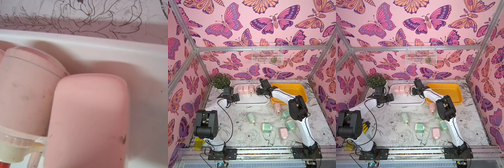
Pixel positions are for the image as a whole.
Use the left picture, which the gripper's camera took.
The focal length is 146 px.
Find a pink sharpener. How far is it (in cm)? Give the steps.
Position in the image: (86, 122)
Opposite edges: (47, 133), (126, 144)
Apparent span = √((126 − 47)² + (144 − 133)²) = 80 px
Real span ≈ 4.7 cm
Depth = focal length × real span / apparent span = 146 × 4.7 / 80 = 8.6 cm
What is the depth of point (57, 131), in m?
0.087
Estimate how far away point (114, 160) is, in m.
0.078
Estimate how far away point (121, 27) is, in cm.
19.7
